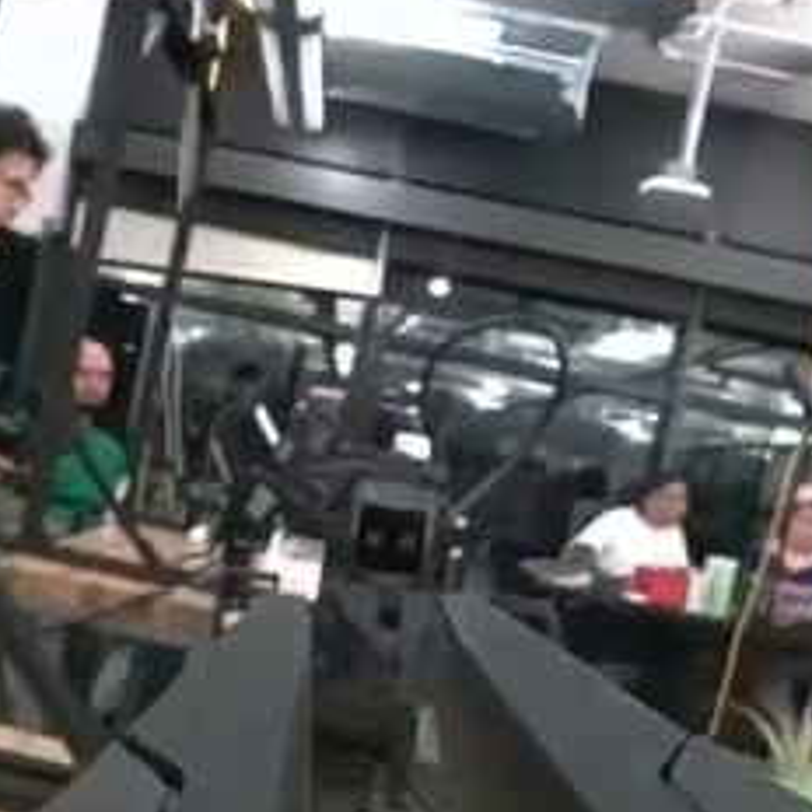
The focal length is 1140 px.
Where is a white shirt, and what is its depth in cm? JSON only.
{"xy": [631, 544], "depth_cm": 361.2}
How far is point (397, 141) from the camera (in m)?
3.86
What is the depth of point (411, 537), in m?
0.63
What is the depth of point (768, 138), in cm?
385.9
